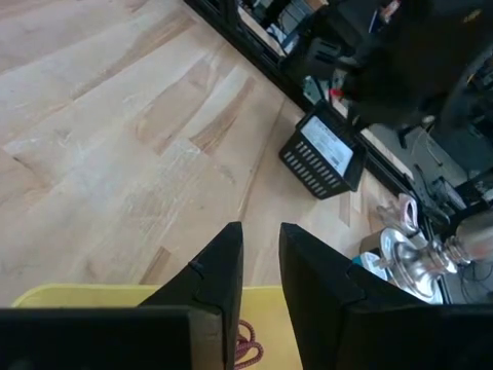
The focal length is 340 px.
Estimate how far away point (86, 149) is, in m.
0.272
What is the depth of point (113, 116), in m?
0.309
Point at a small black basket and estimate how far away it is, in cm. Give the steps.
Position in the image: (302, 154)
Endpoints: (297, 124), (358, 185)
Span in pixels = √((358 − 297)² + (185 − 124)²) = 86 px
Real span ≈ 11.4 cm
Distance = focal length × real span / span in pixels = 340 × 11.4 / 86 = 45.1 cm
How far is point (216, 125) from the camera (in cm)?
40.6
